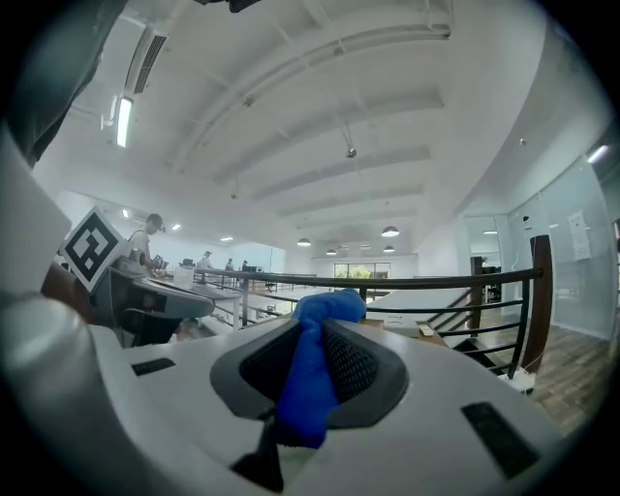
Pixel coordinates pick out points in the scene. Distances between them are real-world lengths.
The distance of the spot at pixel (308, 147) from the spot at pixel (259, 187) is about 2.16m.
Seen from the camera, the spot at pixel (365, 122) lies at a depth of 2.11m.
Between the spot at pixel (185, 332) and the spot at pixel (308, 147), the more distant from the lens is the spot at pixel (308, 147).
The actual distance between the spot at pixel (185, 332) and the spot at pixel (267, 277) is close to 1.74m.
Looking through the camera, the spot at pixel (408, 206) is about 4.41m away.
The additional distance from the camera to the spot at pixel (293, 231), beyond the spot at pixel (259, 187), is 1.84m.
